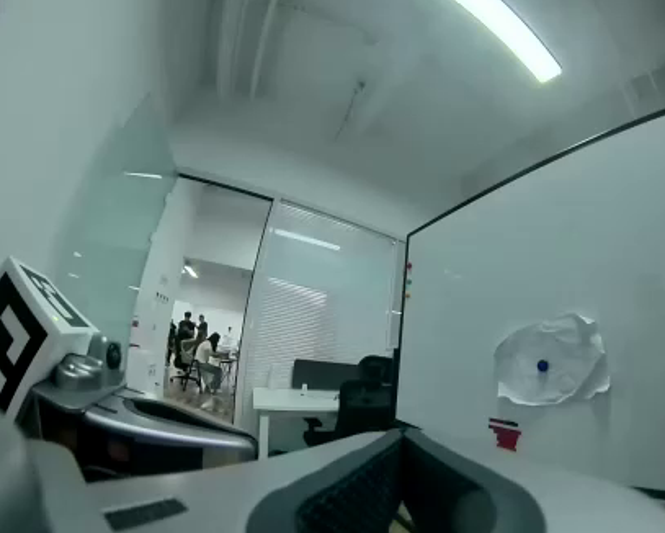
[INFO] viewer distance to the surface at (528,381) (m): 0.45
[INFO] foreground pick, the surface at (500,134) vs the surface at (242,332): surface at (242,332)
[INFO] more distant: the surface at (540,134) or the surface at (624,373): surface at (540,134)
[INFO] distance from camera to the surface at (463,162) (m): 3.01
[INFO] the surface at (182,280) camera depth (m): 2.76
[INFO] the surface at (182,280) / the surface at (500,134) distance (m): 4.08
